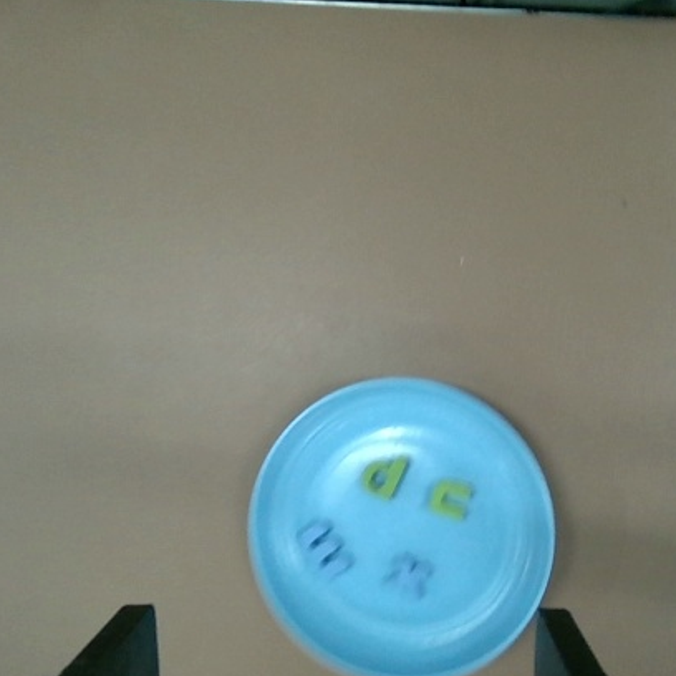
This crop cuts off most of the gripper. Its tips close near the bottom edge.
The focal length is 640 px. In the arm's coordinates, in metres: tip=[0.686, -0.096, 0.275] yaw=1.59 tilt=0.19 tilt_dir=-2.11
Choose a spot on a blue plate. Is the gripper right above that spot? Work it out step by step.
Blue plate: at (401, 517)
Where the gripper would land: (437, 498)
Offset right in the picture ≈ -0.024 m
Offset up in the picture ≈ -0.014 m
Picture right, in the arm's axes = (cos(yaw), sin(yaw)) = (cos(1.59), sin(1.59)) = (-0.019, 1.000)
Picture up, in the arm's axes = (-sin(yaw), cos(yaw)) = (-1.000, -0.019)
Move = offset right * picture right + offset up * picture up = -0.024 * (-0.019, 1.000) + (-0.014) * (-1.000, -0.019) = (0.014, -0.024) m
Goal = tip + move = (0.686, -0.096) + (0.014, -0.024) = (0.700, -0.120) m
Distance to move = sqrt(0.014^2 + (-0.024)^2) = 0.028 m
Lined up (within 0.02 m)? 0.028 >= 0.02, so no
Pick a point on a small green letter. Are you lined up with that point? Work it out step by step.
Small green letter: at (383, 476)
Where the gripper would land: (437, 498)
Offset right in the picture ≈ -0.037 m
Offset up in the picture ≈ 0.015 m
Picture right, in the arm's axes = (cos(yaw), sin(yaw)) = (cos(1.59), sin(1.59)) = (-0.019, 1.000)
Picture up, in the arm's axes = (-sin(yaw), cos(yaw)) = (-1.000, -0.019)
Move = offset right * picture right + offset up * picture up = -0.037 * (-0.019, 1.000) + 0.015 * (-1.000, -0.019) = (-0.014, -0.037) m
Goal = tip + move = (0.686, -0.096) + (-0.014, -0.037) = (0.672, -0.133) m
Distance to move = sqrt((-0.014)^2 + (-0.037)^2) = 0.040 m
Lined up (within 0.02 m)? 0.040 >= 0.02, so no
